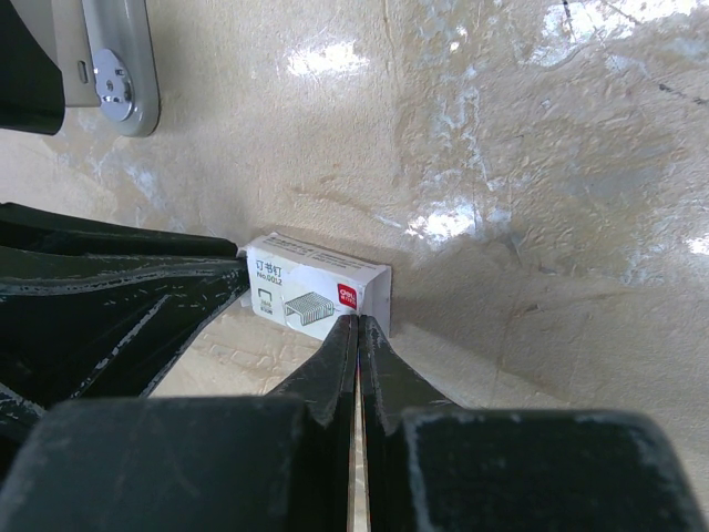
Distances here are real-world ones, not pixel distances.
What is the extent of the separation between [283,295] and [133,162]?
4.41 inches

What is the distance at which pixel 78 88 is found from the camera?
0.163m

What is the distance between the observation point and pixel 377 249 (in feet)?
0.504

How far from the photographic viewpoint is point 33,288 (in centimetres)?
11.3

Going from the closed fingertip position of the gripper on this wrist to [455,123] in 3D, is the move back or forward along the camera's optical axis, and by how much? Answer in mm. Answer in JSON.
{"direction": "back", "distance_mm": 25}

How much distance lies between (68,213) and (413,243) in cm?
22.9

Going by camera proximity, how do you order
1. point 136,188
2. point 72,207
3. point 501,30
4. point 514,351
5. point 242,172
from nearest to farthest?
point 501,30 → point 514,351 → point 242,172 → point 136,188 → point 72,207

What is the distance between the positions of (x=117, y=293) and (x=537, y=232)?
0.127 metres

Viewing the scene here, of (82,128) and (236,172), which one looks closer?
(236,172)

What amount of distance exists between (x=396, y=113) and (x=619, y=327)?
0.089 m

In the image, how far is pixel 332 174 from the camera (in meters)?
0.152

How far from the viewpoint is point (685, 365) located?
11.5 centimetres

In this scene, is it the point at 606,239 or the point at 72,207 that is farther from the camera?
the point at 72,207

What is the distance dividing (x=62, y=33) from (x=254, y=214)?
92 mm

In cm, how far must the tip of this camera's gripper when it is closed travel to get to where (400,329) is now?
1.9

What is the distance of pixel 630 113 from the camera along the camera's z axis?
4.02 inches

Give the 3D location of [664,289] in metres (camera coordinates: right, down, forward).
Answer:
(0.078, 0.004, 0.112)

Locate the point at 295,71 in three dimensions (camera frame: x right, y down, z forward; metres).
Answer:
(-0.023, -0.067, 0.145)

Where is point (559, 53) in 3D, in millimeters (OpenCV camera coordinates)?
(48, -53, 105)

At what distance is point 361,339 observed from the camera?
0.388ft

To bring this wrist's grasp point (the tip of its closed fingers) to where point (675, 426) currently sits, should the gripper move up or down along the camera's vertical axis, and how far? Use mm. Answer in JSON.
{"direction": "down", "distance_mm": 26}

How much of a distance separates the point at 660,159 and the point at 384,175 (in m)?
0.075

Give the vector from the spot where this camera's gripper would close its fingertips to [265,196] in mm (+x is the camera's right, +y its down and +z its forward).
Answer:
(-37, -48, 23)

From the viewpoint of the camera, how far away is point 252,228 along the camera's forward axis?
183 mm

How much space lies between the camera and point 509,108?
116mm

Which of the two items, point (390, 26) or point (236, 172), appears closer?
point (390, 26)

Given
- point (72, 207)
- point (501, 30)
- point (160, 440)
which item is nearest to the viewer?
point (160, 440)
